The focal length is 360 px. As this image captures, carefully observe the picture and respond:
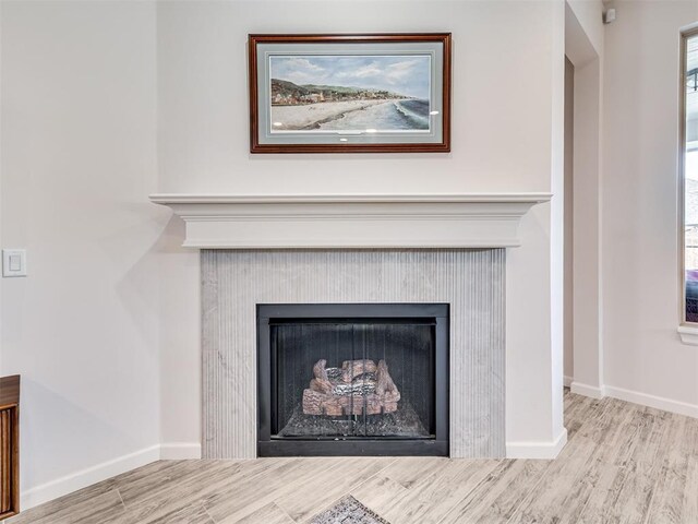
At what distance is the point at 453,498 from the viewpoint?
62.6 inches

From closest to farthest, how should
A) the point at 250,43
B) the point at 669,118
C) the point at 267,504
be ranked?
the point at 267,504, the point at 250,43, the point at 669,118

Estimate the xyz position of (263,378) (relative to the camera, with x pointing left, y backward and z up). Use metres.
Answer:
(0.46, -1.90, -0.62)

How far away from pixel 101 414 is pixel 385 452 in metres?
1.44

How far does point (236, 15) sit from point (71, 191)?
1199 mm

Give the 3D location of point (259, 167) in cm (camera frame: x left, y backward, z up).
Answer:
(47, -188, 50)

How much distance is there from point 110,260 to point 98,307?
0.23 meters

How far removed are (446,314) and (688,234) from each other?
1850mm

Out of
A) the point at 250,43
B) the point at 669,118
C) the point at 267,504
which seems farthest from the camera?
the point at 669,118

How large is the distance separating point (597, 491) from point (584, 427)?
2.17 ft

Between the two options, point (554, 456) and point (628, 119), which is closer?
point (554, 456)

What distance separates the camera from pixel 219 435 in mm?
1883

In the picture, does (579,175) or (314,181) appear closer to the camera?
(314,181)

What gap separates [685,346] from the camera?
2361 millimetres

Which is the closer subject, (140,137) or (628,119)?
(140,137)

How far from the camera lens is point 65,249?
165 centimetres

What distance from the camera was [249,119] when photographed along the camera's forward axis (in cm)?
186

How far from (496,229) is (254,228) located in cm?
120

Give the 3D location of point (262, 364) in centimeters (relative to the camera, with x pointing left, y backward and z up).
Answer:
(46, -190, -54)

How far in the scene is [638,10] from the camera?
2445 millimetres

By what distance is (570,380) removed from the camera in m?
2.80

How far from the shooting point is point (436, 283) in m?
1.87

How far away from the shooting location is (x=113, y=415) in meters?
1.79
